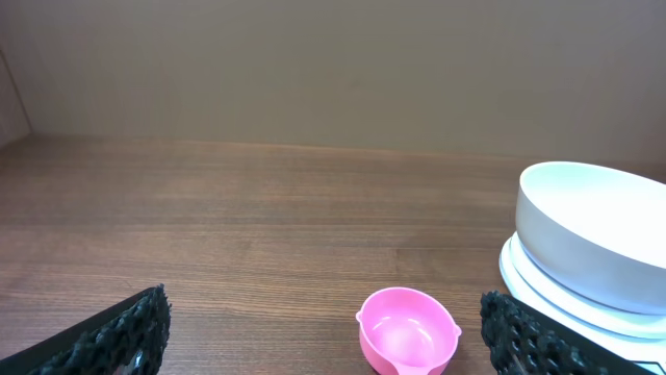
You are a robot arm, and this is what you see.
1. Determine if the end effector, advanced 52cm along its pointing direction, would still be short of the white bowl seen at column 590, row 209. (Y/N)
N
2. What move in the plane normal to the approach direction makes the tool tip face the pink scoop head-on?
Translate 6.4cm right and 15.8cm down.
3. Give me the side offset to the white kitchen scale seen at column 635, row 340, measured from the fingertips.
Roughly 23.9cm right for the white kitchen scale.
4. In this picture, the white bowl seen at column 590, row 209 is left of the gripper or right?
Going by the photo, right.
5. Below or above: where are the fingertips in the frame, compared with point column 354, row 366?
In the frame, the fingertips are above point column 354, row 366.
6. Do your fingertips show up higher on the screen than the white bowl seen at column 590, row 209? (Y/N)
N.
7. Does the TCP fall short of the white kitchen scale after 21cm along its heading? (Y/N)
N
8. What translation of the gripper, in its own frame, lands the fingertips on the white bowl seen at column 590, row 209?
You'd move 27.9cm right, 10.8cm down and 24.6cm forward.
